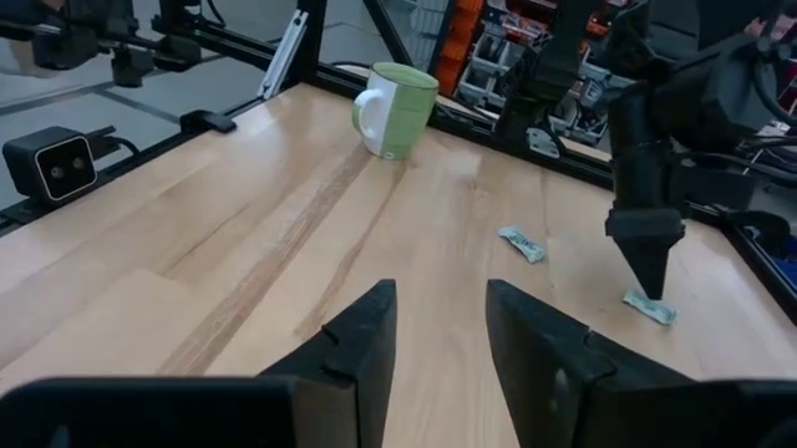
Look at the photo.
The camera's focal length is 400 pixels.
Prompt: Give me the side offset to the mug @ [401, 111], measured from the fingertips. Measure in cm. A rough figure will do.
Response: From here, 1 centimeter left.

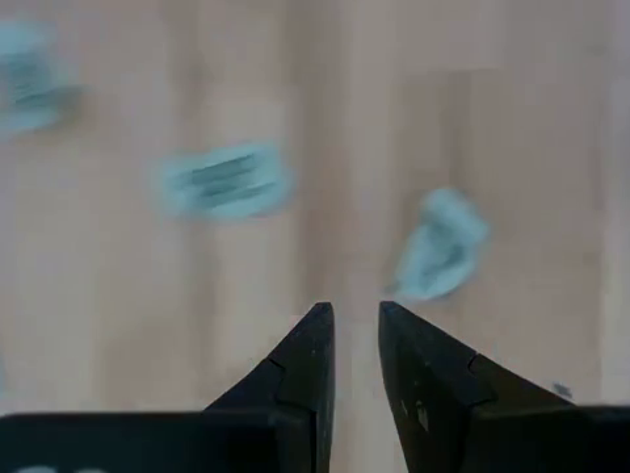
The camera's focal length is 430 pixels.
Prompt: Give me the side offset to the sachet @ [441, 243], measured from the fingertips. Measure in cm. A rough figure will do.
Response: From here, 5 centimeters right.

